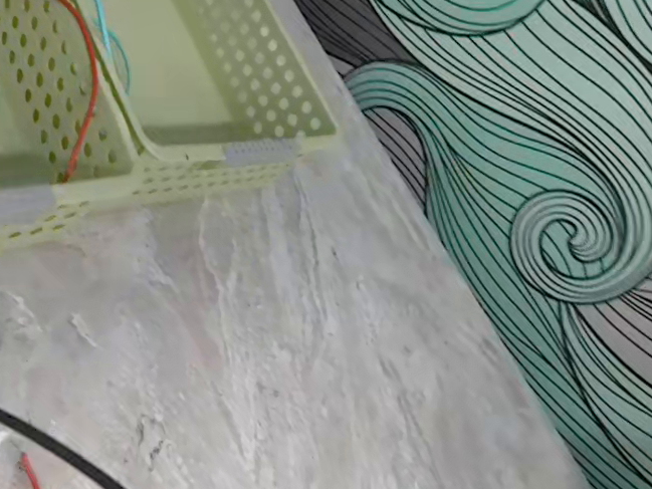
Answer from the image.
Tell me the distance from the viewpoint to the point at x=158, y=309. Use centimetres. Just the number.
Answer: 43.5
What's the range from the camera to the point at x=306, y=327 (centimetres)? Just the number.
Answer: 54.0
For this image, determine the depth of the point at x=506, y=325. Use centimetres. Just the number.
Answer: 82.9
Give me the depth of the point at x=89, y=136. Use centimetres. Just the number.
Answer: 37.5
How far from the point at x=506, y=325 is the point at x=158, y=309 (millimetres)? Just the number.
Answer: 493
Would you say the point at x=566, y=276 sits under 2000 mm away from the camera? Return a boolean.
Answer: True
